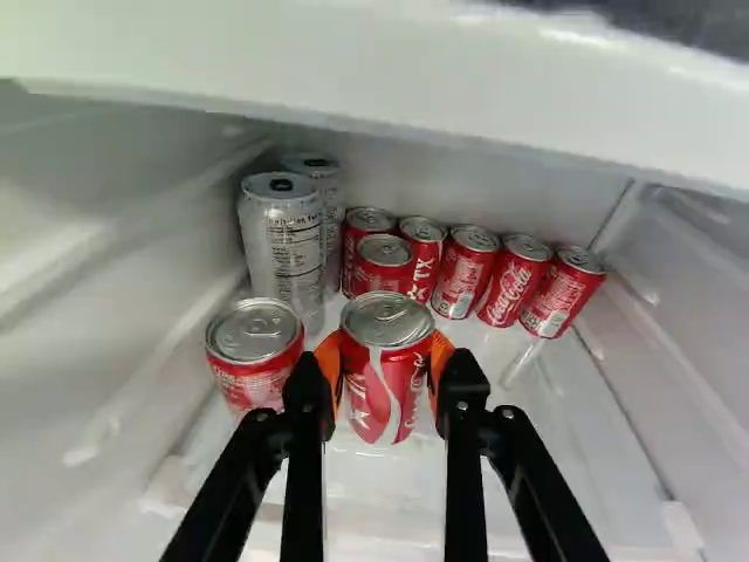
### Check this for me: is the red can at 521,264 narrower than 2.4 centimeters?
no

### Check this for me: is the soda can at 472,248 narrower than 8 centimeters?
yes

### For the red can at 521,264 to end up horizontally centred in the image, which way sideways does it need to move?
left

